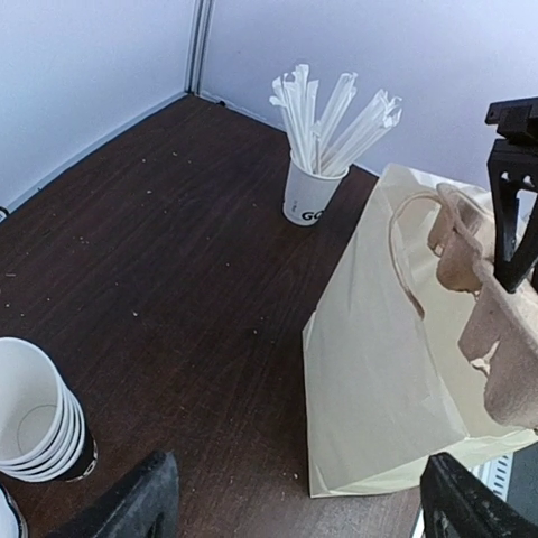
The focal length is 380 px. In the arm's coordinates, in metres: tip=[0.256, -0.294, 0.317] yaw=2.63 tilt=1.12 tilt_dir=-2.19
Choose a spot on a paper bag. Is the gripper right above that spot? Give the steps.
Paper bag: at (395, 395)
Spot straight below the gripper: (231, 520)
Offset right in the image ≈ 0.081 m
Offset up in the image ≈ 0.067 m
Image right, in the arm's axes = (cos(yaw), sin(yaw)) = (cos(2.63), sin(2.63)) = (-0.872, 0.490)
Image up, in the arm's axes = (-sin(yaw), cos(yaw)) = (-0.490, -0.872)
Move = offset right * image right + offset up * image up = 0.081 * (-0.872, 0.490) + 0.067 * (-0.490, -0.872) = (-0.103, -0.019) m
Target = tip + move = (0.256, -0.294) + (-0.103, -0.019) = (0.153, -0.313) m
Length of the move = sqrt((-0.103)^2 + (-0.019)^2) = 0.105 m
Lined up (within 0.02 m)? 0.105 >= 0.02, so no
